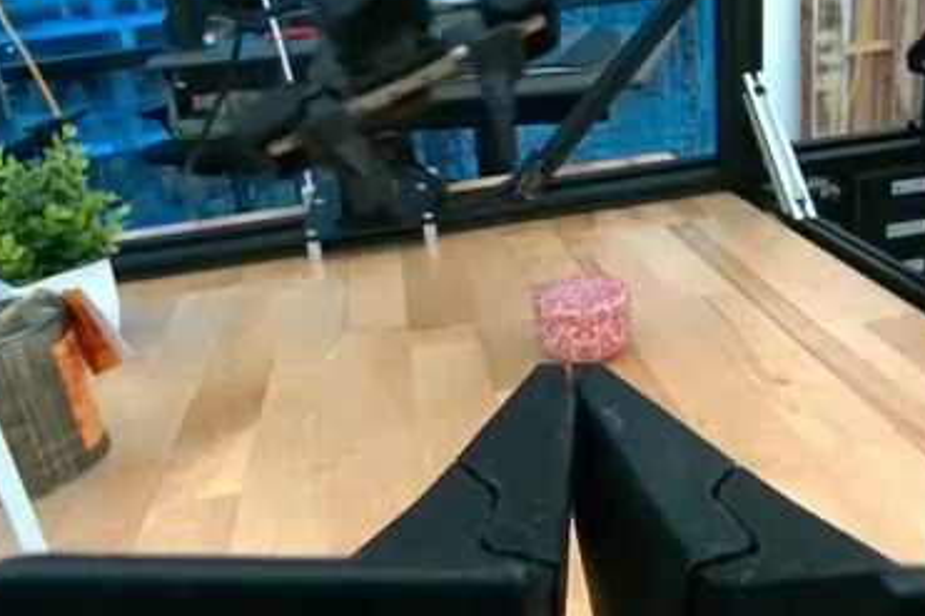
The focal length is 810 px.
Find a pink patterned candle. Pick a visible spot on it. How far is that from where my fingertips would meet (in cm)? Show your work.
Where the fingertips would meet: pixel (563, 399), depth ≈ 11.0 cm
Pink patterned candle: pixel (584, 303), depth ≈ 49.9 cm
Ahead = object depth − fingertip depth = 49.9 − 11.0 = 38.9 cm
Right of the fingertips ≈ 4.9 cm
Down from the fingertips ≈ 0.8 cm
Total distance = √(ahead² + right² + down²) = √(38.9² + 4.9² + 0.8²) = 39.2 cm
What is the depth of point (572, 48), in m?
1.359
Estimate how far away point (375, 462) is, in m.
0.435
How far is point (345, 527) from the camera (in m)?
0.386
